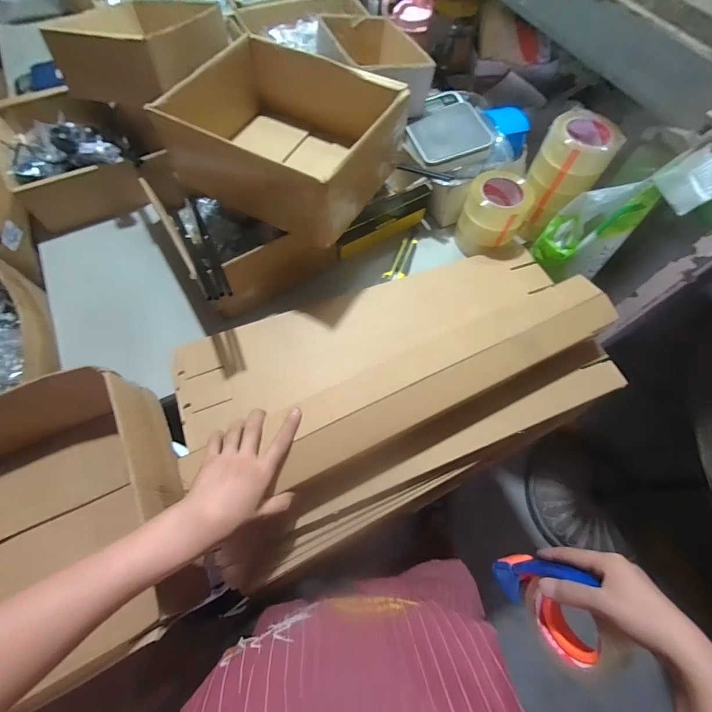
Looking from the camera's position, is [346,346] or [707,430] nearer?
[346,346]

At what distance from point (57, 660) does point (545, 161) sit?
888 millimetres

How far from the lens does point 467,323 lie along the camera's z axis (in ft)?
1.94

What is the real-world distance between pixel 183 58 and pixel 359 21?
399mm

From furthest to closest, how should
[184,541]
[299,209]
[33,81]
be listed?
1. [33,81]
2. [299,209]
3. [184,541]

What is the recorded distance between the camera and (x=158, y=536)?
1.069ft

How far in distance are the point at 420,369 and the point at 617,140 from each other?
19.86 inches

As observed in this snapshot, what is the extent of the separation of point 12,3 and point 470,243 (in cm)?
147.7

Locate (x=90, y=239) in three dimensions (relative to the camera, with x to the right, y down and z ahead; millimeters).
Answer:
(-525, -230, 691)

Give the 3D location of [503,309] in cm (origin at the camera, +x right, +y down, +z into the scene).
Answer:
(25.0, -7.8, 59.3)

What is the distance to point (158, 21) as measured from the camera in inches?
31.68

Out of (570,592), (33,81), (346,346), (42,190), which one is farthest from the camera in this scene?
(33,81)

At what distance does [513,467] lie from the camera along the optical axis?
1292 mm

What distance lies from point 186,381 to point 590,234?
0.73m

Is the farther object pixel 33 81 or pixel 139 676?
pixel 33 81

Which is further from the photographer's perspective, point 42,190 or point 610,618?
point 42,190

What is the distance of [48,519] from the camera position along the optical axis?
48.1cm

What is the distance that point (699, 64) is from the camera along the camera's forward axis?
46.4cm

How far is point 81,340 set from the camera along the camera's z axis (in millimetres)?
587

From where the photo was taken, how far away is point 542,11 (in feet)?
1.96

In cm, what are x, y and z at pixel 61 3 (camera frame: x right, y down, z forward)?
(-84.6, -101.1, 100.3)

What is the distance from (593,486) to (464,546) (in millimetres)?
542

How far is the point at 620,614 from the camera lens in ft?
1.11
